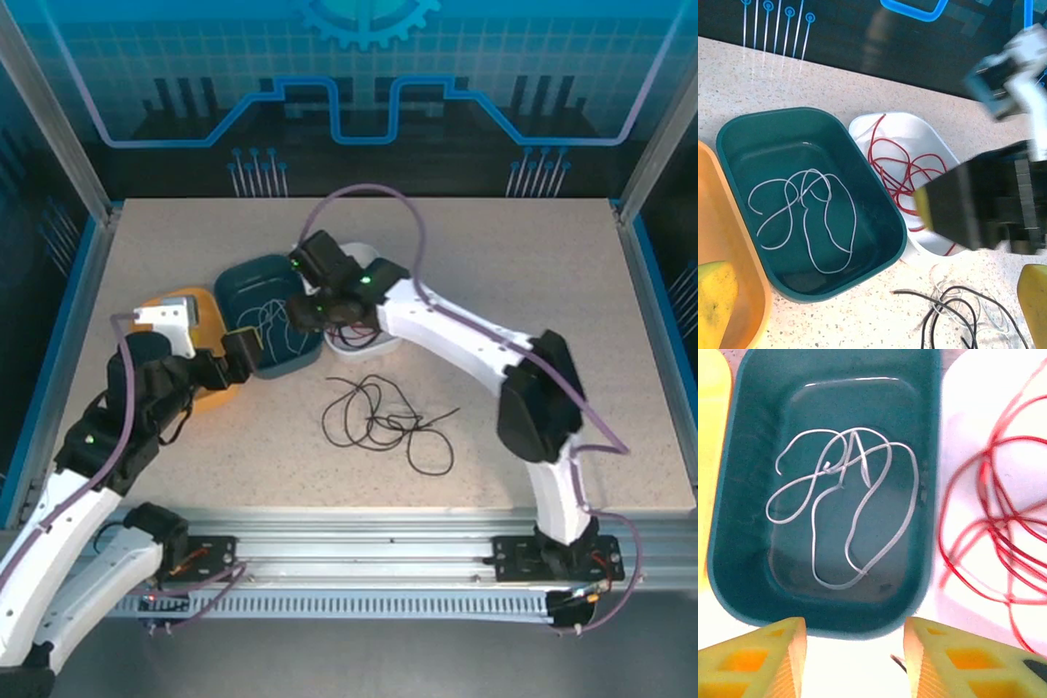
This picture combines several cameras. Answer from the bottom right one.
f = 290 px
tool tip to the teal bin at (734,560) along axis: 13 cm
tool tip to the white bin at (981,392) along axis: 19 cm
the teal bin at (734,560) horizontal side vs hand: left
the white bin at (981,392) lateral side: right
